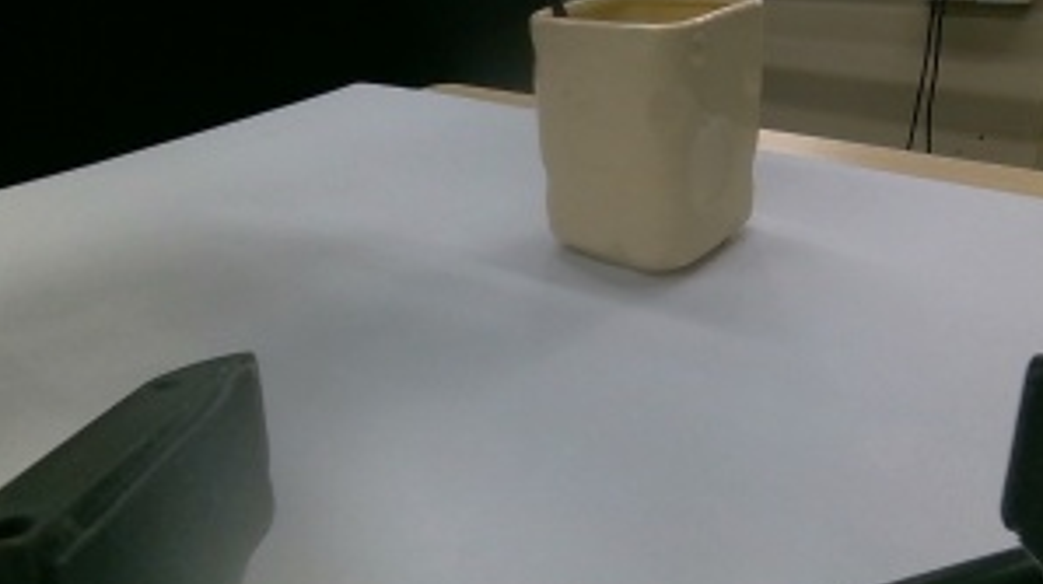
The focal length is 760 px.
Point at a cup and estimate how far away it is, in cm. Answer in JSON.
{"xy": [652, 50], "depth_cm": 28.6}
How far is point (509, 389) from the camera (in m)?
0.278
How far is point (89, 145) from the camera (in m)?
0.917
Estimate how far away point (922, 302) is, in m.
0.309
